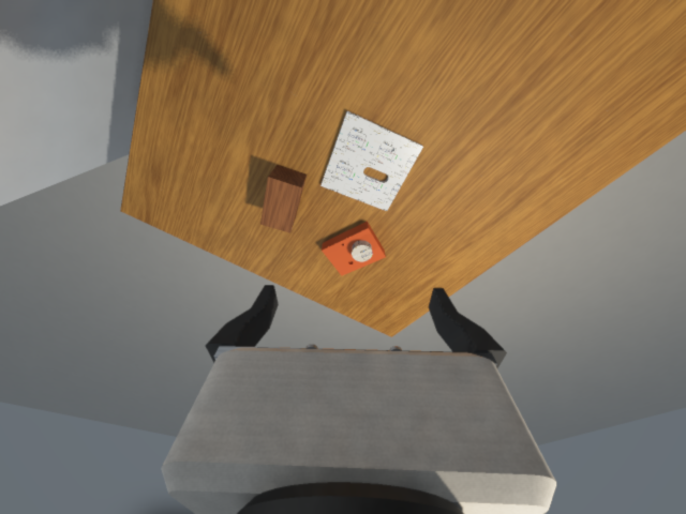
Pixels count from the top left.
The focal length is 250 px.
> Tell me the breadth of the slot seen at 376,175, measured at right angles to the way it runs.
~1.6 centimeters
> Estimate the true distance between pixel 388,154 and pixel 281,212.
~19.3 centimeters
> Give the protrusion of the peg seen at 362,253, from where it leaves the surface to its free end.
~1.7 centimeters
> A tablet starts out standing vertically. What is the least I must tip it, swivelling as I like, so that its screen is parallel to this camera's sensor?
~52 degrees
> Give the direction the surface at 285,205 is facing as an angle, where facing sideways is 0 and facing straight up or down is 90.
~90 degrees
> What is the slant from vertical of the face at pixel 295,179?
~1 degree
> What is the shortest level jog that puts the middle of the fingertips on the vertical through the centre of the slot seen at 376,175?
~5.4 centimeters
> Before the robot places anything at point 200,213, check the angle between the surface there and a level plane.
~0 degrees
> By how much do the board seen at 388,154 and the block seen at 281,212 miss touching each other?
~2.7 centimeters
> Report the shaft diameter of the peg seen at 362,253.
~3.9 centimeters
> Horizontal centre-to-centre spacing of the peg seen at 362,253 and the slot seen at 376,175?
~13.8 centimeters
